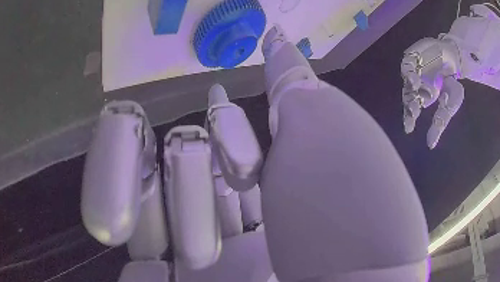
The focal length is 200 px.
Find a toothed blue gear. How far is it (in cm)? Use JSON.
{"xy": [232, 29], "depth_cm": 13.1}
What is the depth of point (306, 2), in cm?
19.6
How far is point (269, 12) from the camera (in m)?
0.170
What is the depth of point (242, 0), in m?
0.129
